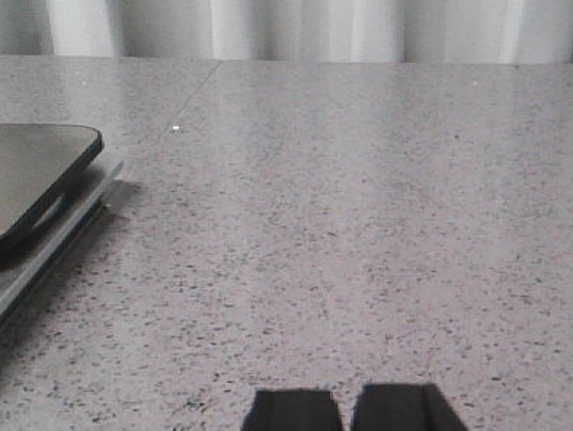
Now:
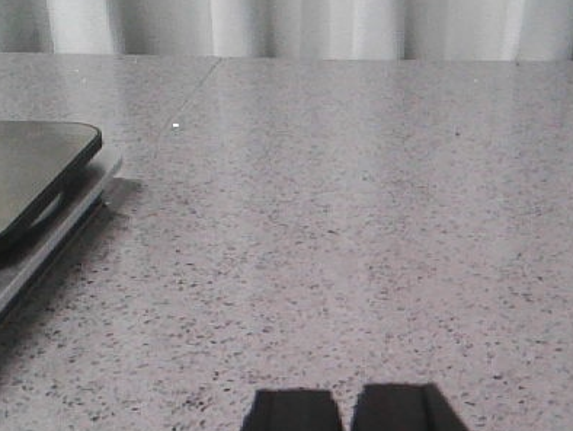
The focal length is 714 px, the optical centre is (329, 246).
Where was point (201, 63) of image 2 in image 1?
[201, 66]
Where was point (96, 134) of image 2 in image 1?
[97, 137]
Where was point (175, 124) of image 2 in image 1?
[175, 127]
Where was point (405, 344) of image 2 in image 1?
[404, 345]
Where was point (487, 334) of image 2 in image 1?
[486, 335]
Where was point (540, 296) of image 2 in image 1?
[538, 298]
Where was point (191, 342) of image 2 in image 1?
[191, 344]
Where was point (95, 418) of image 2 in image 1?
[96, 419]
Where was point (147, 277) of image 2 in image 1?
[148, 279]
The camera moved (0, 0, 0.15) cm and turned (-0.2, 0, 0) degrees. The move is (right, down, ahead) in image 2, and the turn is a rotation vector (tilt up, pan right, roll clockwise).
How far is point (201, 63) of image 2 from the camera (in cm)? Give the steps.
Same point in image 1: (201, 66)
Lens distortion: small
Without the rotation = (201, 66) rotated by (0.2, 0, 0) degrees = (201, 63)
Parallax in x = 201 − 201 = 0 px, too small to triangulate
Depth by eye ≈ 64.7 cm
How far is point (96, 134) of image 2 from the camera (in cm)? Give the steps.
Same point in image 1: (97, 137)
Lens distortion: small
Without the rotation = (97, 137) rotated by (0.2, 0, 0) degrees = (97, 134)
Parallax in x = 97 − 96 = 1 px, too small to triangulate
Depth by eye ≈ 36.5 cm
